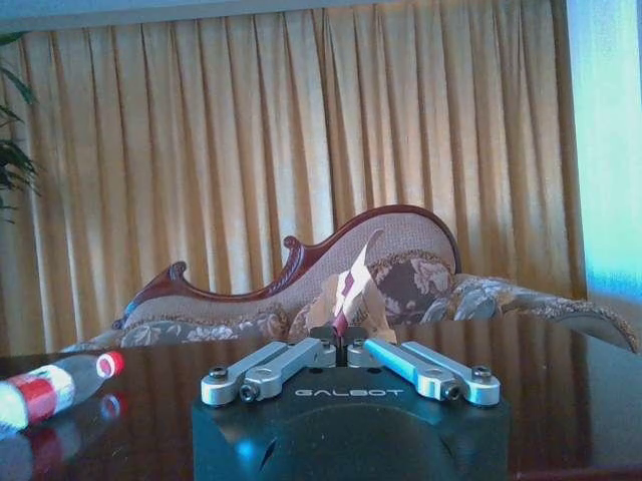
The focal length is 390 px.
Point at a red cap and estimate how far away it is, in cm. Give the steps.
Location: (110, 365)
Endpoints: (110, 352), (110, 377)
Size in pixels = 377 - 352 = 25 px
Actual size ≈ 3.4 cm
Distance from the camera = focal length · actual size / size in pixels = 390 · 3.4 / 25 = 53.0 cm
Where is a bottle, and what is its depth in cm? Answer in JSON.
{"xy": [36, 395], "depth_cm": 42.8}
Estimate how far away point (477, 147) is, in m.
2.460
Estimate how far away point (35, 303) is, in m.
2.440
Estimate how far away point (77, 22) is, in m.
2.301
